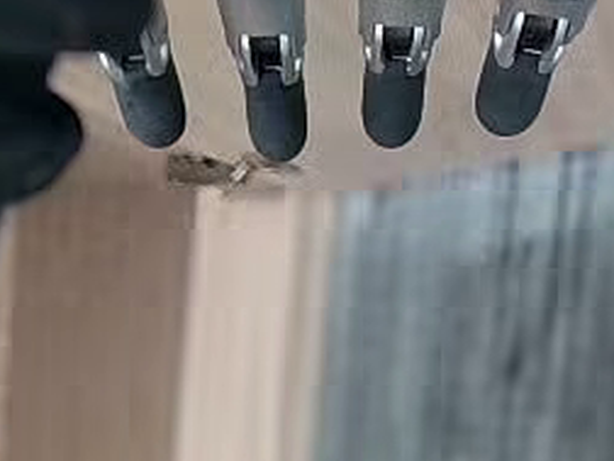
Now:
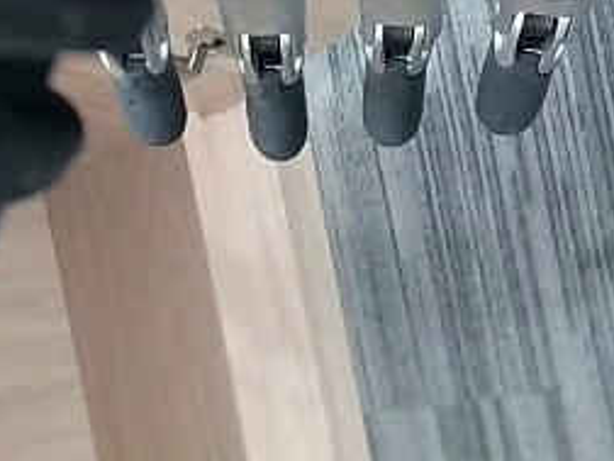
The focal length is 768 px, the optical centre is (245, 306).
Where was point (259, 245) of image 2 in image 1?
[253, 346]
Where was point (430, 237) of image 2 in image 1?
[417, 403]
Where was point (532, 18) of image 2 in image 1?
on the gripper
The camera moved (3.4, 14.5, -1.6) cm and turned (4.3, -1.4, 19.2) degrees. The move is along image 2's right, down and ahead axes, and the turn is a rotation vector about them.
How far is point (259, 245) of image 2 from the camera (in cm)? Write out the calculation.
In image 1: (253, 346)
Lens distortion: small
With the camera's turn undone = (253, 346) rotated by (-4.3, 1.4, -19.2) degrees = (294, 395)
Shift in y = 395 − 245 = 150 px
Pixels from centre = 395 − 306 = 89 px
Depth = (focal length × move down − pixels from centre × move ahead) / shift = (768 × 14.5 − 89 × (-1.6)) / 150 = (11136 − (-142.4)) / 150 = 11278.4 / 150 = 75.2 cm
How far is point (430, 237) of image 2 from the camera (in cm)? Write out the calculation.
In image 1: (417, 403)
Lens distortion: small
With the camera's turn undone = (417, 403) rotated by (-4.3, 1.4, -19.2) degrees = (471, 395)
Shift in y = 395 − 237 = 158 px
Pixels from centre = 395 − 306 = 89 px
Depth = (focal length × move down − pixels from centre × move ahead) / shift = (768 × 14.5 − 89 × (-1.6)) / 158 = (11136 − (-142.4)) / 158 = 11278.4 / 158 = 71.4 cm
